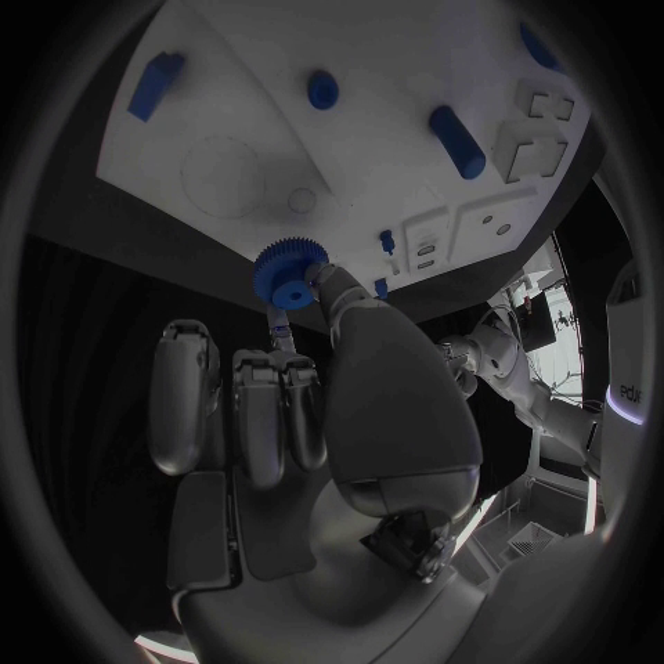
Relative to the camera, the spot at pixel (389, 278) sits at a depth of 29.4 cm.
Of the pair the spot at pixel (213, 152) and the spot at pixel (289, 176), the one farther out is the spot at pixel (289, 176).
When the spot at pixel (457, 204) and the spot at pixel (429, 307) are compared by camera distance, the farther is the spot at pixel (429, 307).
Looking through the camera, the spot at pixel (407, 273) is about 28.5 cm away.
The camera is separated from the spot at pixel (429, 191) by 13.9 cm.
Measured point to point, the spot at pixel (429, 307) and the spot at pixel (457, 204) are 38.9 cm apart.
